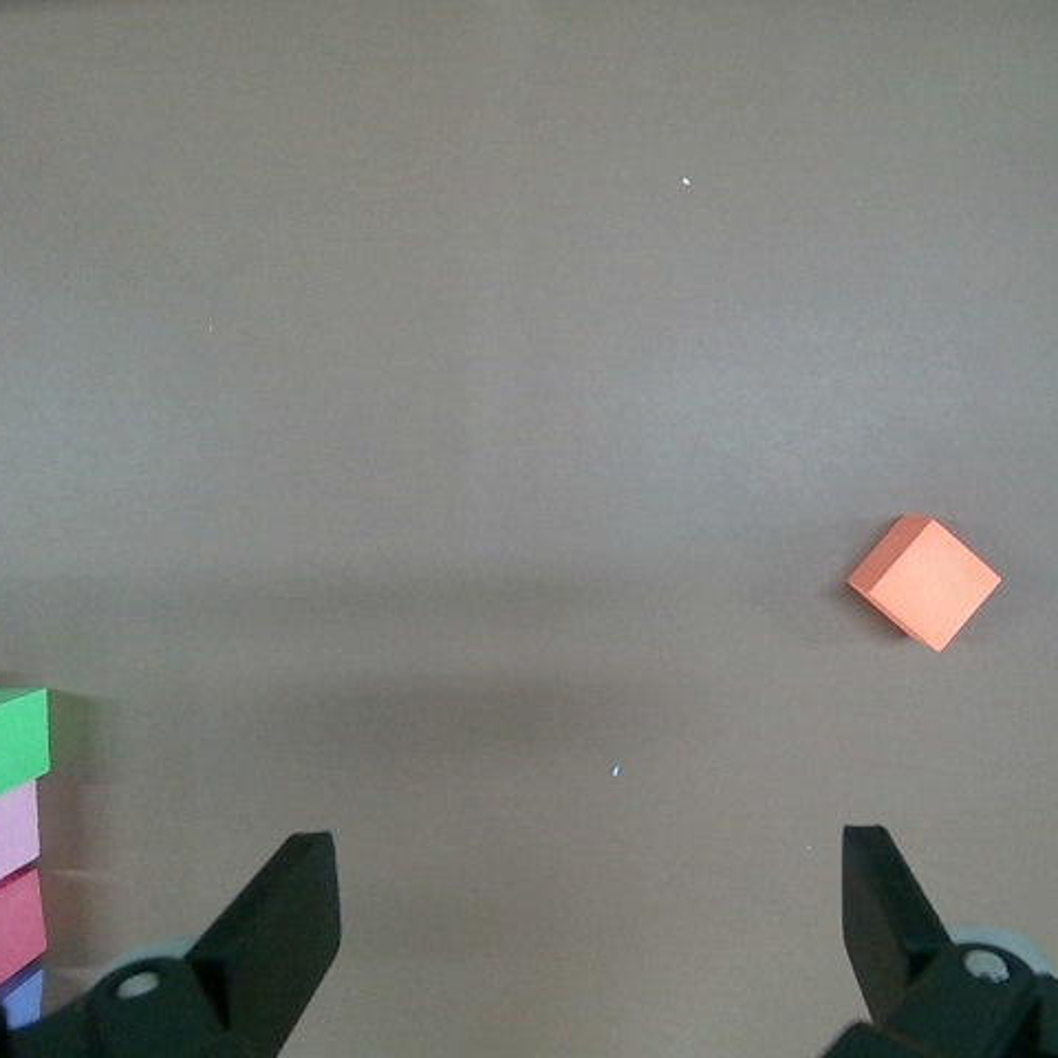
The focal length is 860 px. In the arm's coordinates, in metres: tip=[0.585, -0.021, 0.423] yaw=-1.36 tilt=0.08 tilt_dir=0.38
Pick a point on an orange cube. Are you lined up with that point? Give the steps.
Orange cube: at (922, 578)
Going straight down, the gripper lands at: (633, 594)
Offset right in the picture ~ 0.181 m
Offset up in the picture ~ 0.014 m
Picture right, in the arm's axes = (cos(yaw), sin(yaw)) = (cos(-1.36), sin(-1.36)) = (0.209, -0.978)
Picture up, in the arm's axes = (-sin(yaw), cos(yaw)) = (0.978, 0.209)
Move = offset right * picture right + offset up * picture up = 0.181 * (0.209, -0.978) + 0.014 * (0.978, 0.209) = (0.052, -0.174) m
New position = tip + move = (0.585, -0.021) + (0.052, -0.174) = (0.637, -0.195) m
Distance to move = sqrt(0.052**2 + (-0.174)**2) = 0.182 m
Lined up (within 0.02 m)? 0.182 >= 0.02, so no
